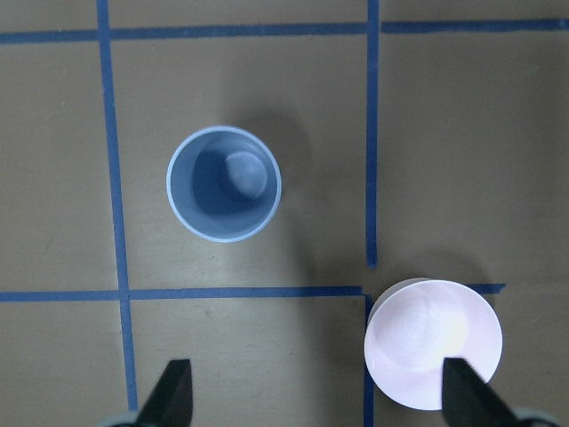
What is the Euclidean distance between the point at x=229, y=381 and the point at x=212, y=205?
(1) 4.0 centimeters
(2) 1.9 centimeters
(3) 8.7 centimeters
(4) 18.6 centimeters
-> (4)
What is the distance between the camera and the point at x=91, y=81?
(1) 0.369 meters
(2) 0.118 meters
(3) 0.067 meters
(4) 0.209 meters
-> (1)
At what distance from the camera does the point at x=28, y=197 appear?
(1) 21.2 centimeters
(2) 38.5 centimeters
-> (2)
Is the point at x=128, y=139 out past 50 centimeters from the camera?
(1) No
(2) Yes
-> (1)
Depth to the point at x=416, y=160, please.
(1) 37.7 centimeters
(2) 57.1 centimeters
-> (1)
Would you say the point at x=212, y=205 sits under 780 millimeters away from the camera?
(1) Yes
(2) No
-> (1)
